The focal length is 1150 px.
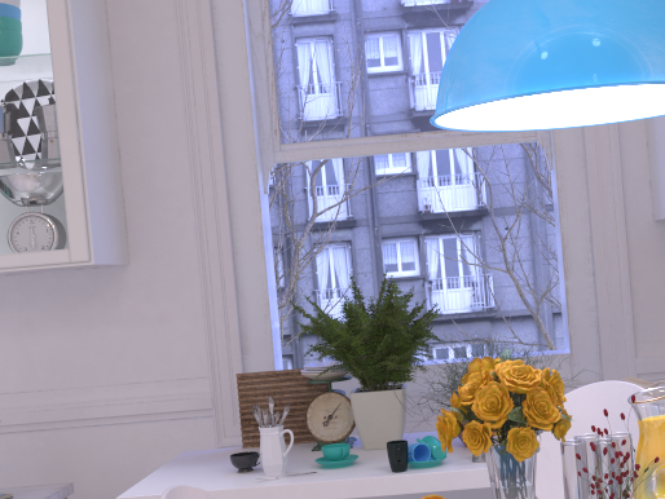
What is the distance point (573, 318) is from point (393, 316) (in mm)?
899

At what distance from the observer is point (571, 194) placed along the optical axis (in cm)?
389

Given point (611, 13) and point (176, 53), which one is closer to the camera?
point (611, 13)

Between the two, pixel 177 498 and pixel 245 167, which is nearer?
pixel 177 498

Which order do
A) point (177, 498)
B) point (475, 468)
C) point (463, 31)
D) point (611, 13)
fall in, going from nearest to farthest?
1. point (177, 498)
2. point (611, 13)
3. point (463, 31)
4. point (475, 468)

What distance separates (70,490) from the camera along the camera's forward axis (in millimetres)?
3790

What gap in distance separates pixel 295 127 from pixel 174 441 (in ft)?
3.86

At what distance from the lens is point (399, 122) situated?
4.07m

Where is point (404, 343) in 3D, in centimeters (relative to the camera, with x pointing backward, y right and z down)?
(-334, 21, 27)

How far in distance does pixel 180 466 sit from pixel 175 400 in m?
0.59

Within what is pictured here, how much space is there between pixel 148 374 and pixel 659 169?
6.09 feet

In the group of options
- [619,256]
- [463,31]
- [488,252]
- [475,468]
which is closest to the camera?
[463,31]

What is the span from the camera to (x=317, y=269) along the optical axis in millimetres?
7307

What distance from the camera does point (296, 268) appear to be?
5.26 meters

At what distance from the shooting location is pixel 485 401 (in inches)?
76.7

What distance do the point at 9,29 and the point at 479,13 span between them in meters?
2.03

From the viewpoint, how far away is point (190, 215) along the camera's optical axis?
13.1 feet

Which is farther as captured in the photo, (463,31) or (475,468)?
(475,468)

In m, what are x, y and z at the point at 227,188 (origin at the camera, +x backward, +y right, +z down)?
(-4.00, -0.36, -0.21)

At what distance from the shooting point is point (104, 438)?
401 centimetres

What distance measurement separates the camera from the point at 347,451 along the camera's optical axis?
311cm

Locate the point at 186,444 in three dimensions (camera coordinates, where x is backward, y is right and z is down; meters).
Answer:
(-3.98, -0.50, 0.67)

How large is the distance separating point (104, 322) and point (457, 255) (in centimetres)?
357
